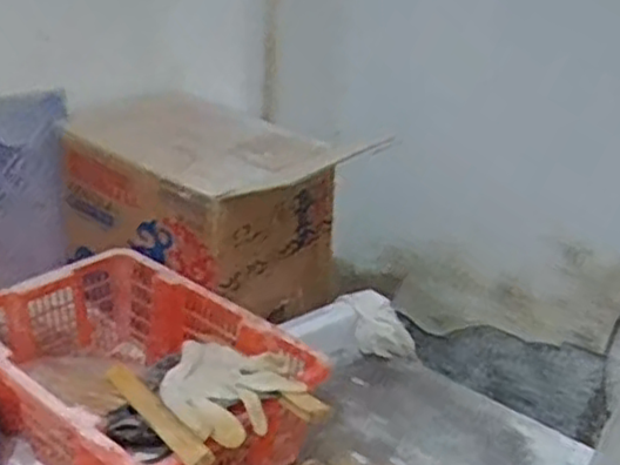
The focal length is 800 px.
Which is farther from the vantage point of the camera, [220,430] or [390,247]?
[390,247]

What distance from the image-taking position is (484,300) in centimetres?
126.8

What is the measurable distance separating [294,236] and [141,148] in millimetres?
221

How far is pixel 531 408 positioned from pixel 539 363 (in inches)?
3.10

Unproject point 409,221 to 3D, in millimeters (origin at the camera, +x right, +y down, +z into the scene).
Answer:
(158, -18, 1272)

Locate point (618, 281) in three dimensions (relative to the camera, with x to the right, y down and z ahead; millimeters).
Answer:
(423, 67, 1098)

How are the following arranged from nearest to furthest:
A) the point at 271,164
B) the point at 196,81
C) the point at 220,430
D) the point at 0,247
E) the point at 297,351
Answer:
1. the point at 220,430
2. the point at 297,351
3. the point at 271,164
4. the point at 0,247
5. the point at 196,81

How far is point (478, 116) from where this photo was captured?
105.6cm

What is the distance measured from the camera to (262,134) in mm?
1070

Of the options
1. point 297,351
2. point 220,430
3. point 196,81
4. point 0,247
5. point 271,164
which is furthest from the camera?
point 196,81

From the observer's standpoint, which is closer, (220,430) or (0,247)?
(220,430)

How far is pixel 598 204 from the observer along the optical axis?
1.034 meters

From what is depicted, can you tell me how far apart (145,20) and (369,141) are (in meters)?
0.392

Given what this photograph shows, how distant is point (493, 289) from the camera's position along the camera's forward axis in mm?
1249

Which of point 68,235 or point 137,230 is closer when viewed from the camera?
point 137,230

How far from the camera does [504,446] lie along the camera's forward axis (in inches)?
35.97

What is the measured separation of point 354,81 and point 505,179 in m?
0.275

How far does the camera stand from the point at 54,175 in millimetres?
1103

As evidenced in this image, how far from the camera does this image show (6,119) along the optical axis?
105.3 centimetres

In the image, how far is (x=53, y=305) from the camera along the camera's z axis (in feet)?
3.556

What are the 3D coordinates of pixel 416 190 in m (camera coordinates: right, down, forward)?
(0.164, -0.064, 1.233)

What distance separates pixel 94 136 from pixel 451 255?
57.2 cm

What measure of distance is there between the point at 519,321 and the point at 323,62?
50.1cm
